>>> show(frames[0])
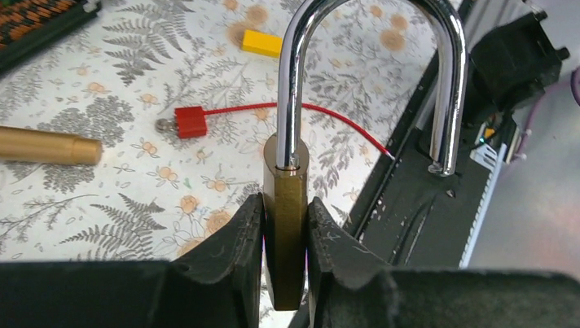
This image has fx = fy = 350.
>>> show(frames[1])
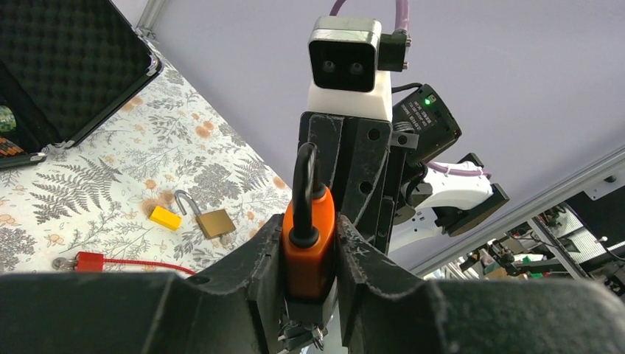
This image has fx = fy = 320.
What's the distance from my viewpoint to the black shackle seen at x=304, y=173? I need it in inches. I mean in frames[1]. 4.3 inches.
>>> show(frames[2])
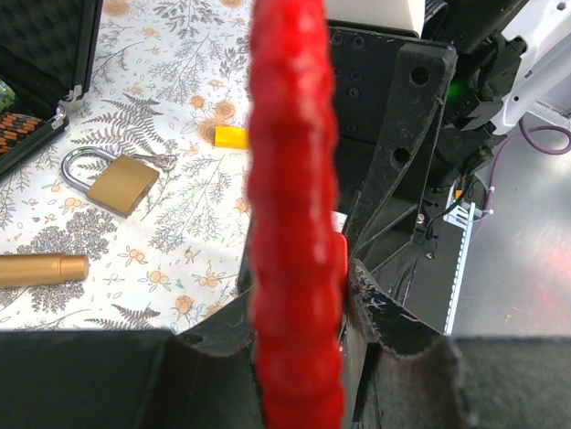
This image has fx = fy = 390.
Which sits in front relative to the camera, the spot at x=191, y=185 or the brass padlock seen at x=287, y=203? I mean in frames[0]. The brass padlock seen at x=287, y=203.
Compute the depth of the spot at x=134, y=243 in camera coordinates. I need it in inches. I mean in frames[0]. 13.7 inches.
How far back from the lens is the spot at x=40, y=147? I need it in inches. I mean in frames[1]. 18.3 inches.
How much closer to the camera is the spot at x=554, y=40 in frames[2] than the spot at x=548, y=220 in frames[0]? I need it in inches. 6.9 inches.
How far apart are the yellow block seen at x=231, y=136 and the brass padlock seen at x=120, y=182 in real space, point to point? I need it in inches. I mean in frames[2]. 5.9 inches.
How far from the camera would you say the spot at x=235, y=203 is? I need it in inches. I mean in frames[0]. 15.1 inches.
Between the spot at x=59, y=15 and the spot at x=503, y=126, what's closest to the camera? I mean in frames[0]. The spot at x=59, y=15.
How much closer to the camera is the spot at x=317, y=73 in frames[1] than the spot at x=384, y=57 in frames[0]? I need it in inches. 11.5 inches.
